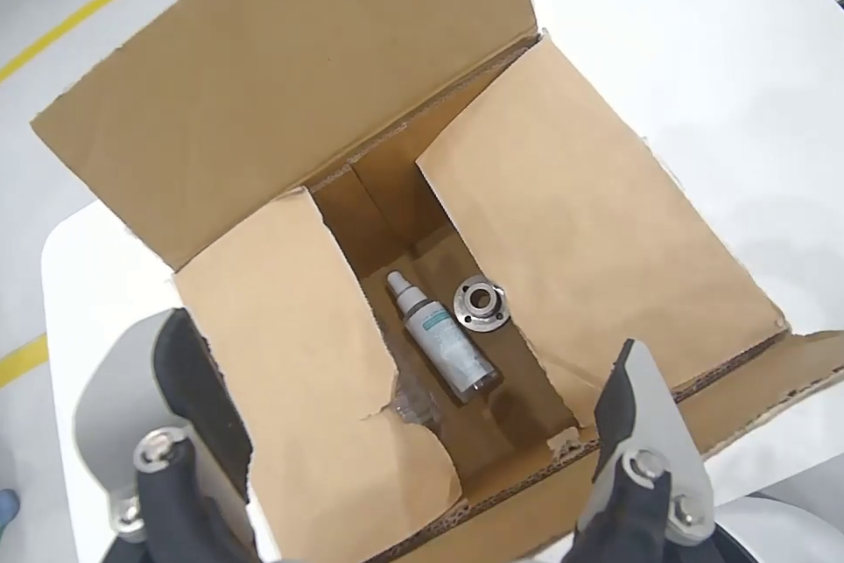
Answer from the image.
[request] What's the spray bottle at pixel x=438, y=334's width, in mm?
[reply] approximately 40 millimetres
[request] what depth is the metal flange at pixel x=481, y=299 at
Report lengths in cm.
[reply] approximately 39.2 centimetres
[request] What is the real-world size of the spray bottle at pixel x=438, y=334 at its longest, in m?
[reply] approximately 0.142 metres
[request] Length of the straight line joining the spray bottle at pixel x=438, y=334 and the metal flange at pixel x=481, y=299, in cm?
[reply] approximately 5.7 centimetres
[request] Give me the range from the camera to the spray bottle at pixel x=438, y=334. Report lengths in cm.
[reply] approximately 36.8 centimetres
